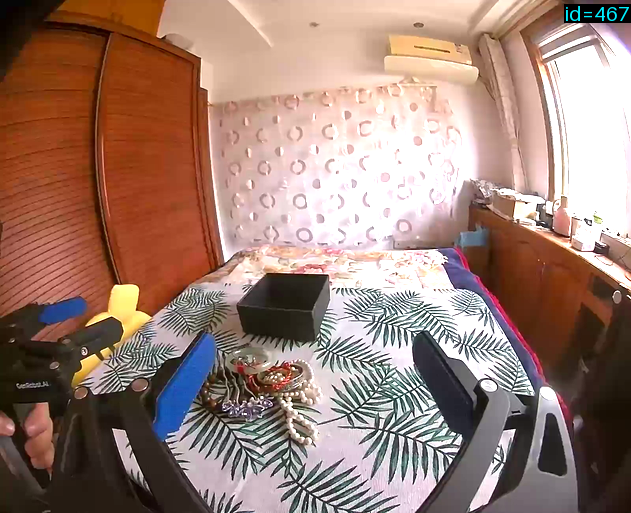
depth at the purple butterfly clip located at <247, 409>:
0.235m
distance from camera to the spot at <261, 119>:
1.963m
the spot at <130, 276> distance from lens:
0.822m
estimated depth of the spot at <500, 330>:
0.306m
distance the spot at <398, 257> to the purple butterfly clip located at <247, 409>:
1.343m
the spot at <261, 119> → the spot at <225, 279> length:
1.650m
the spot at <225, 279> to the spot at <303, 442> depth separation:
0.981m
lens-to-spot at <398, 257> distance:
1.422m
